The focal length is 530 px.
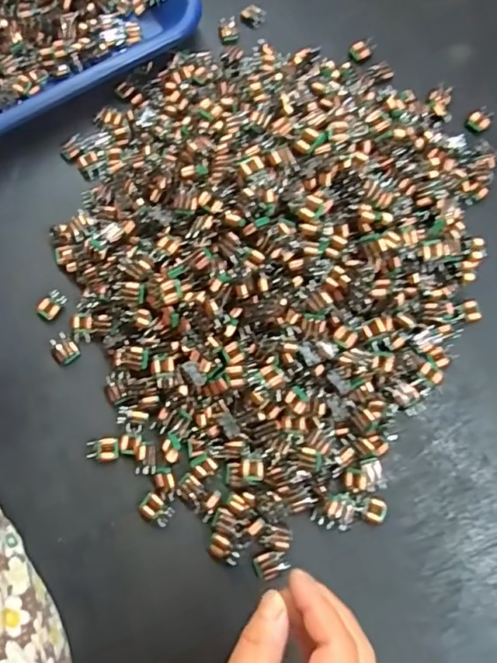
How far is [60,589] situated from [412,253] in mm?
311

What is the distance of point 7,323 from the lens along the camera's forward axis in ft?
1.19

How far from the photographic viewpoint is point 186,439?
36.6 cm

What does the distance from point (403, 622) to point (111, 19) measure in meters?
0.49

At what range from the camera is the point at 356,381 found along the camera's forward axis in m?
0.37

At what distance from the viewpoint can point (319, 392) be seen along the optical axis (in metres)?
0.36

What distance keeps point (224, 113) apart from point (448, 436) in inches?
10.54

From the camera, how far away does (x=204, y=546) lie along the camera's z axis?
1.165ft

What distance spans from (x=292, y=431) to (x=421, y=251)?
146 mm

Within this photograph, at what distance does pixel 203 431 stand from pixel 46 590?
135mm

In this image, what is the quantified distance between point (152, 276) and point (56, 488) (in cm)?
15.3

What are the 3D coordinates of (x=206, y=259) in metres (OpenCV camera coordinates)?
(-0.030, -0.048, 0.337)

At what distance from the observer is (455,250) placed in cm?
39.1

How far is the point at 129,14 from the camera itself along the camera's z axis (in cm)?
41.6

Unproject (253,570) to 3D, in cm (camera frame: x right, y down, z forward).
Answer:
(-0.3, 14.5, 35.7)

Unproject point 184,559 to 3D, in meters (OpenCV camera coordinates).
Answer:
(-0.046, 0.140, 0.354)

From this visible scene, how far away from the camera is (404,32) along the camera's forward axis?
1.497 ft

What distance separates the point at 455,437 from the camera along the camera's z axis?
0.40 meters
